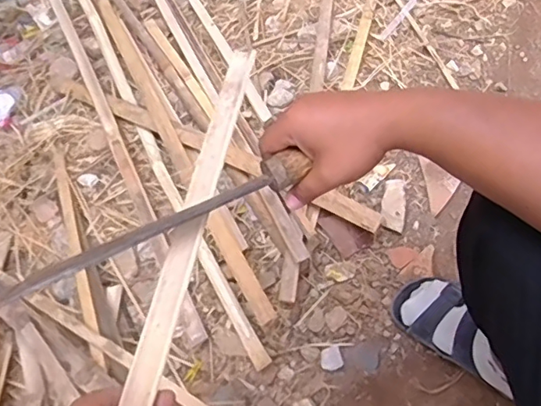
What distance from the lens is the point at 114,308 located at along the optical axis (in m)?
0.91

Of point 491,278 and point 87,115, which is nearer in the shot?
point 491,278

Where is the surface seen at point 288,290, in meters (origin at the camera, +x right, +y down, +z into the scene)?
(0.034, 0.132, 0.852)

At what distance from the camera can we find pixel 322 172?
1.434 ft

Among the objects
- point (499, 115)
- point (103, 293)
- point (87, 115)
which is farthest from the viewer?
point (87, 115)

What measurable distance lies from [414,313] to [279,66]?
1.759 feet

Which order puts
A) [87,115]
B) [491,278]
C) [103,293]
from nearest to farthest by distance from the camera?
[491,278], [103,293], [87,115]

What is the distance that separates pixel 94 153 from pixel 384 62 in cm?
57.4

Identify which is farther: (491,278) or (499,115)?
(491,278)

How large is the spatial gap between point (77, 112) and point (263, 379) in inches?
24.44

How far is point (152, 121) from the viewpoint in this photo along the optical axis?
1.01 m

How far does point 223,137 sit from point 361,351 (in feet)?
1.57

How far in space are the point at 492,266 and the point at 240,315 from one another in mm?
488

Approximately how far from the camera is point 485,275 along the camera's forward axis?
455 mm

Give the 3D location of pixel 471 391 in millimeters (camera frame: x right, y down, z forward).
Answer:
(299, 276, 775)

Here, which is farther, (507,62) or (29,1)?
(29,1)

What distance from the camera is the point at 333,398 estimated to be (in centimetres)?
81.1

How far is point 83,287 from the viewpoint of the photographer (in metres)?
0.91

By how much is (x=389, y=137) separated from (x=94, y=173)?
28.77 inches

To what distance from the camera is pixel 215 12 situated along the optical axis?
113.0cm

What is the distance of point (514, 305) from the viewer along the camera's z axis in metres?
0.44

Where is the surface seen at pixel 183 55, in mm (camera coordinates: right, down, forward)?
(-174, -305, 1091)

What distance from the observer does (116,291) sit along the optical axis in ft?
3.03
